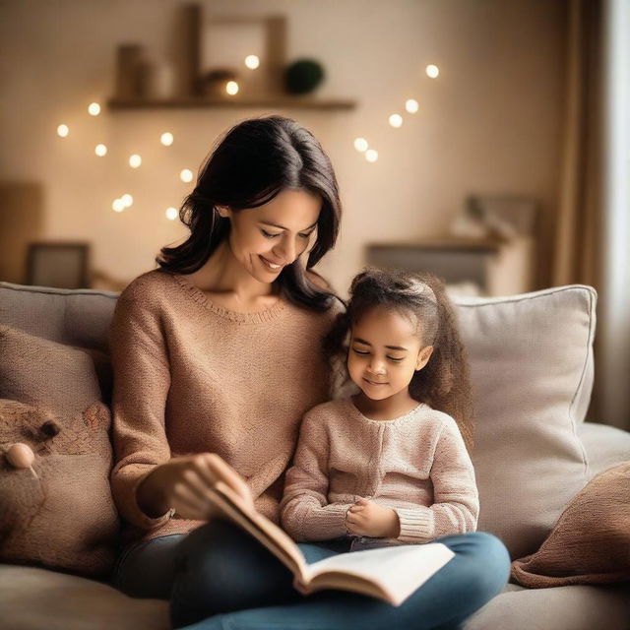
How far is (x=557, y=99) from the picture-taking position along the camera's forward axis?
13.0 feet

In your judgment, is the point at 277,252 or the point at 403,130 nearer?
the point at 277,252

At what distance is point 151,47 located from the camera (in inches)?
163

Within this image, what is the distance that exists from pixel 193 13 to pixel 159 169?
0.74 m

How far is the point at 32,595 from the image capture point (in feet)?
4.27

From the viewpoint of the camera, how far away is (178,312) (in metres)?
1.57

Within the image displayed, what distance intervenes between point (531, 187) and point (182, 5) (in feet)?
5.97

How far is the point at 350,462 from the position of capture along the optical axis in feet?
4.89

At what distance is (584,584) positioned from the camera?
54.6 inches

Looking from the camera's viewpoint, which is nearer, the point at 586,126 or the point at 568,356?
the point at 568,356

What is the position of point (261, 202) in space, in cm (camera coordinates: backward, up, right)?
(-148, 19, -9)

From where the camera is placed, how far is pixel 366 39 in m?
3.99

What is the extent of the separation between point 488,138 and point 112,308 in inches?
105

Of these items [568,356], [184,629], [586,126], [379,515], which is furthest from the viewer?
[586,126]

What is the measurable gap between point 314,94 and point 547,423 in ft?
8.93

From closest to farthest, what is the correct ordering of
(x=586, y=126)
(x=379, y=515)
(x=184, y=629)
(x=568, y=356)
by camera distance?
(x=184, y=629) → (x=379, y=515) → (x=568, y=356) → (x=586, y=126)

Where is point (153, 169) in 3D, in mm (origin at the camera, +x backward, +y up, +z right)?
(-4133, 682, -760)

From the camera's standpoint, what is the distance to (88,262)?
4195 mm

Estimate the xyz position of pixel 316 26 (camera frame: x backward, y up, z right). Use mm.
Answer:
(-4004, 1314, 7)

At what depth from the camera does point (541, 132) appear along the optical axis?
3.98 m

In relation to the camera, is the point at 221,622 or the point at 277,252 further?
the point at 277,252

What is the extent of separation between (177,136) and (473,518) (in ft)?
10.1

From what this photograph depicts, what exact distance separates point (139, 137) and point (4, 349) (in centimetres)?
276
